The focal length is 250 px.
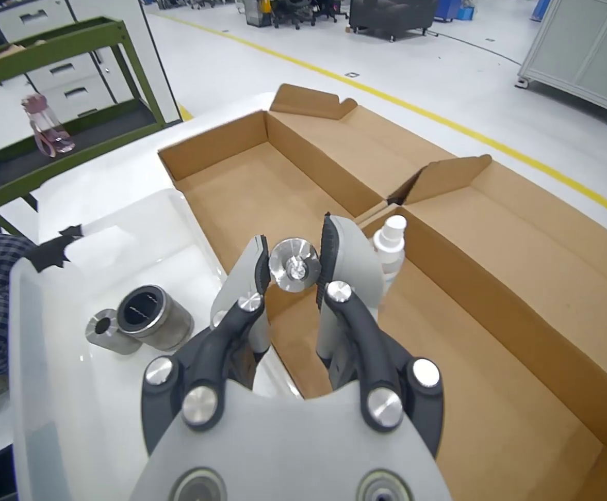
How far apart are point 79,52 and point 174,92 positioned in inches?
73.42

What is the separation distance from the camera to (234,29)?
334.2 cm

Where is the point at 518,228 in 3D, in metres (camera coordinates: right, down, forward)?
(0.306, -0.030, 0.339)

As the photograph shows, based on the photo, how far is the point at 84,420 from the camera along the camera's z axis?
0.25m

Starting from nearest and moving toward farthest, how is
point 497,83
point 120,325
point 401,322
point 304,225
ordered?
point 120,325 → point 401,322 → point 304,225 → point 497,83

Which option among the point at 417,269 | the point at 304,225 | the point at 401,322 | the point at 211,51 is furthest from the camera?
the point at 211,51

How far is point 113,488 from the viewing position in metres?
0.22

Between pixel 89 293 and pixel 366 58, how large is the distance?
10.439 feet

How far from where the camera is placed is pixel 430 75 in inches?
86.82

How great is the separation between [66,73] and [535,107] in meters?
3.45

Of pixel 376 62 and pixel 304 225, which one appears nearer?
pixel 304 225

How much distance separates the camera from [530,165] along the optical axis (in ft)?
4.59

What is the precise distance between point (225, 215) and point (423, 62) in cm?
309.9

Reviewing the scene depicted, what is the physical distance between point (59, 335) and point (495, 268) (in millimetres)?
526

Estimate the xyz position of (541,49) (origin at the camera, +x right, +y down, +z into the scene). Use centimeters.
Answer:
(204.5, -170.7, 181.1)

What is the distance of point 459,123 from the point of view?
167.4 cm

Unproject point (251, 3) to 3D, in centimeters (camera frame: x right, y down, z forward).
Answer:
(-77.9, -365.0, 329.1)

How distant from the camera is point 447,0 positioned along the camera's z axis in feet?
10.09

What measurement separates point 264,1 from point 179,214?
450.3cm

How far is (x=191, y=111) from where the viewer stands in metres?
1.90

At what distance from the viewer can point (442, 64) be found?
239.0 centimetres

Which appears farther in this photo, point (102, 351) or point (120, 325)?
point (102, 351)

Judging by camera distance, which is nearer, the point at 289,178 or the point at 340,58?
the point at 289,178
